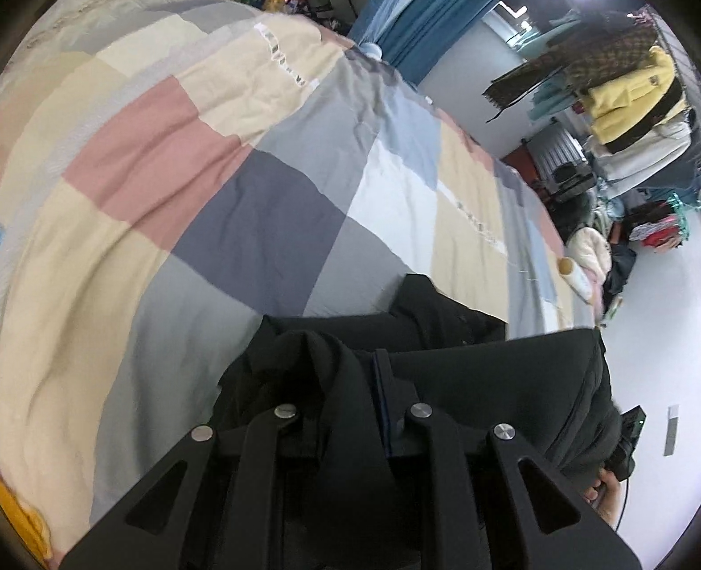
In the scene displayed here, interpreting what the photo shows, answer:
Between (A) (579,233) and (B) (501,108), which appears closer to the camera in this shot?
(B) (501,108)

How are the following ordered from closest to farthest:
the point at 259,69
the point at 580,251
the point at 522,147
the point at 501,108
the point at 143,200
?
1. the point at 143,200
2. the point at 259,69
3. the point at 501,108
4. the point at 580,251
5. the point at 522,147

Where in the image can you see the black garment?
(464, 377)

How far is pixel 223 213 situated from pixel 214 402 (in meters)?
0.189

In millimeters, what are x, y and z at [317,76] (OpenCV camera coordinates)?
(-60, -382, 390)

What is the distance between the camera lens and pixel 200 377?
0.196m

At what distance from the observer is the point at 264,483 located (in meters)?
0.049

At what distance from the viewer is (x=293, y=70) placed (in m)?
0.356

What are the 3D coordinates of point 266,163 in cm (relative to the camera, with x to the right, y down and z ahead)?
(-10.4, -15.1, 30.4)

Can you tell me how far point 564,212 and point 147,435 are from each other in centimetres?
223.3

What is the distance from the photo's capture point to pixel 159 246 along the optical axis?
0.216 metres

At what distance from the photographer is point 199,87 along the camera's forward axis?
236mm

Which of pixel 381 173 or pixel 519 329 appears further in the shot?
pixel 519 329

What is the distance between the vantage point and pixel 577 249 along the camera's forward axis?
1389 millimetres

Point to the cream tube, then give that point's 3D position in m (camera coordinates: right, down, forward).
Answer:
(575, 277), at (0.777, -0.027, 0.707)

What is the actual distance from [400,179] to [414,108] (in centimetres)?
25.2

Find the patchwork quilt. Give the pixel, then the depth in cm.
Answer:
(183, 182), 24.0 cm

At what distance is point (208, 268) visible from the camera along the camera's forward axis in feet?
0.770

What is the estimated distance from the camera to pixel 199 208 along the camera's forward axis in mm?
252

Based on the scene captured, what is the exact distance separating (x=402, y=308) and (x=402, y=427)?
0.233 metres
